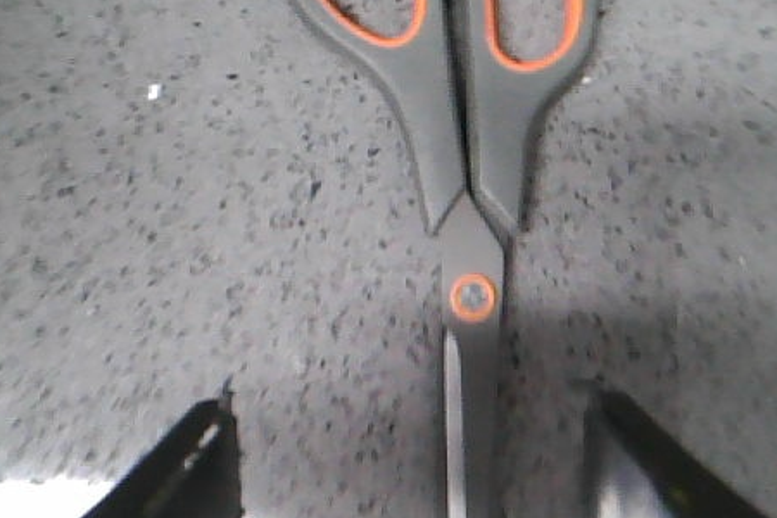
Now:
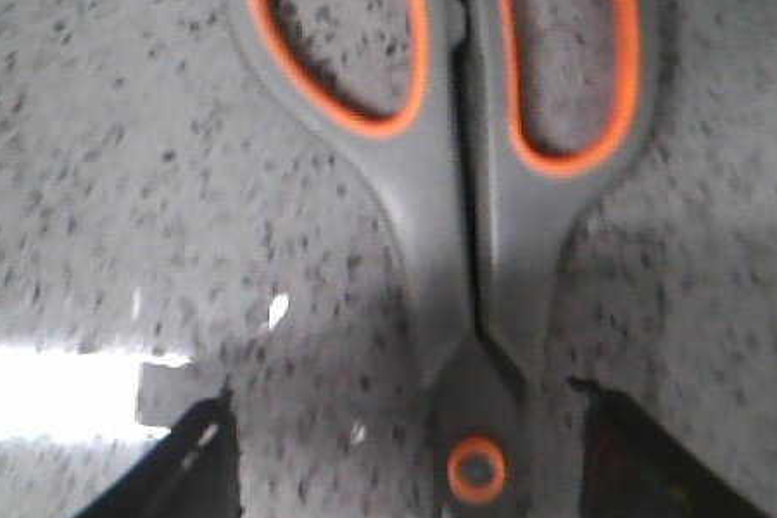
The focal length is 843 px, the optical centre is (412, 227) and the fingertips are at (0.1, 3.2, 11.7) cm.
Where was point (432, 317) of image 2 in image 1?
[435, 179]
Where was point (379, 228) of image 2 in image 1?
[391, 124]
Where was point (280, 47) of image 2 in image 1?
out of view
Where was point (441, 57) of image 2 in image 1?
out of view
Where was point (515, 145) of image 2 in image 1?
[492, 50]
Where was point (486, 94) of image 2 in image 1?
[469, 17]
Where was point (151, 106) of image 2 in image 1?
[221, 40]
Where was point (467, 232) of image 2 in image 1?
[459, 119]
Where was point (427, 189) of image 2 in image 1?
[428, 86]
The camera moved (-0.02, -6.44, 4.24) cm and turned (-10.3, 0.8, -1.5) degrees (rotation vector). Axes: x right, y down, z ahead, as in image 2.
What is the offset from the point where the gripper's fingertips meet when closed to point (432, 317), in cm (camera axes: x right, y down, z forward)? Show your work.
Same point in image 1: (435, 179)
Lens distortion: small
Corrected for the turn = (435, 179) rotated by (10.3, -0.8, 1.5) degrees = (427, 24)
Parallax in y = 24 − 317 = -293 px
Pixels from centre = 24 − 227 = -203 px
Depth = (focal length × move down − pixels from centre × move ahead) / parallax = (843 × (-6.44) − (-203) × 4.24) / (-293) = (-5428.92 − (-860.72)) / (-293) = -4568.2 / (-293) = 15.6 cm
Right of the camera = (x − centre x) × depth / focal length = (432 − 412) × 15.6 / 843 = 0.4 cm
Down from the camera = (y − centre y) × depth / focal length = (317 − 227) × 15.6 / 843 = 1.7 cm
Offset = (right, down, depth) − fingertips = (0.4, 1.7, 15.6) − (0.1, 3.2, 11.7) = (0.3, -1.5, 3.9) cm
Between the fingers? no
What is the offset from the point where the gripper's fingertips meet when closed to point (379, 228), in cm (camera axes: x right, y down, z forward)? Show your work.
Same point in image 1: (391, 124)
Lens distortion: small
Corrected for the turn = (391, 124) rotated by (10.3, -0.8, 1.5) degrees = (383, -36)
Parallax in y = -36 − 228 = -264 px
Pixels from centre = -36 − 227 = -263 px
Depth = (focal length × move down − pixels from centre × move ahead) / parallax = (843 × (-6.44) − (-263) × 4.24) / (-264) = (-5428.92 − (-1115.12)) / (-264) = -4313.8 / (-264) = 16.3 cm
Right of the camera = (x − centre x) × depth / focal length = (379 − 412) × 16.3 / 843 = -0.6 cm
Down from the camera = (y − centre y) × depth / focal length = (228 − 227) × 16.3 / 843 = 0.0 cm
Offset = (right, down, depth) − fingertips = (-0.6, 0.0, 16.3) − (0.1, 3.2, 11.7) = (-0.7, -3.2, 4.6) cm
Between the fingers? no
